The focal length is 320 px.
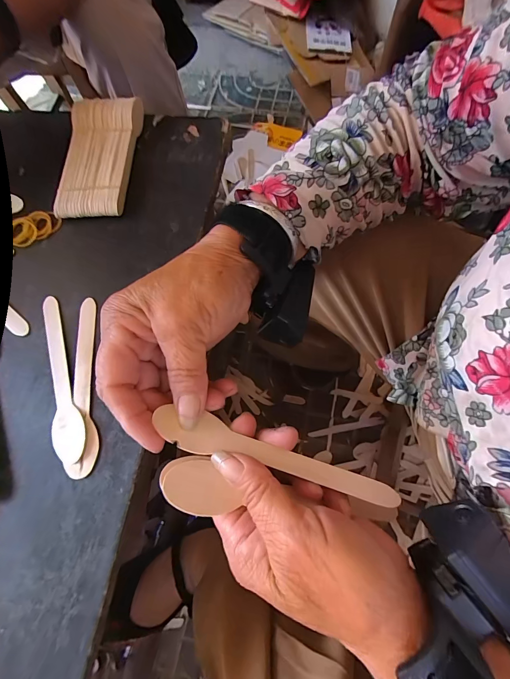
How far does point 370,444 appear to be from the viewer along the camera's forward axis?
0.640 metres

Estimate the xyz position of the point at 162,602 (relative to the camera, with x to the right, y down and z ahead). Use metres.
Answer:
(-0.116, 0.330, 0.403)

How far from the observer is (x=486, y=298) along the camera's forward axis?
0.635 feet

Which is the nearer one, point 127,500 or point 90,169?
point 127,500

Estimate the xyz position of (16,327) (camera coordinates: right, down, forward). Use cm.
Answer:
(-22.0, -1.1, 29.7)

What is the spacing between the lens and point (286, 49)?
100.2 cm

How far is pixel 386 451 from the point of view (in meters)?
0.635

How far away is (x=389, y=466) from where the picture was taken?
2.050 ft

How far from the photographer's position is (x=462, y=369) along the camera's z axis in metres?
0.201

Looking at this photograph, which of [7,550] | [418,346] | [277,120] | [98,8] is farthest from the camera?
[277,120]

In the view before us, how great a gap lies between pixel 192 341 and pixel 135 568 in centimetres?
39.9

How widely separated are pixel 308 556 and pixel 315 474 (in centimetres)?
5.3

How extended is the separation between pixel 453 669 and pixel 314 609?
0.190 ft

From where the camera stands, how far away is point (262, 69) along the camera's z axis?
108.7 centimetres

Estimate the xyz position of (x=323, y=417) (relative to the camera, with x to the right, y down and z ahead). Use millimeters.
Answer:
(143, 163, 670)

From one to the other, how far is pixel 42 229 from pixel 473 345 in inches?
15.80

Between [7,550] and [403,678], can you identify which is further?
[7,550]

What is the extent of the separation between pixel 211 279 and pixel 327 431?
0.554m

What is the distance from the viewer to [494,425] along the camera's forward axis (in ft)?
0.598

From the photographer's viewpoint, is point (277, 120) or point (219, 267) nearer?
point (219, 267)

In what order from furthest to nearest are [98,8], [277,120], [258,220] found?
[277,120]
[98,8]
[258,220]

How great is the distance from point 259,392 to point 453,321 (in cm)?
50.6

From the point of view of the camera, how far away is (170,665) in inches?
21.63
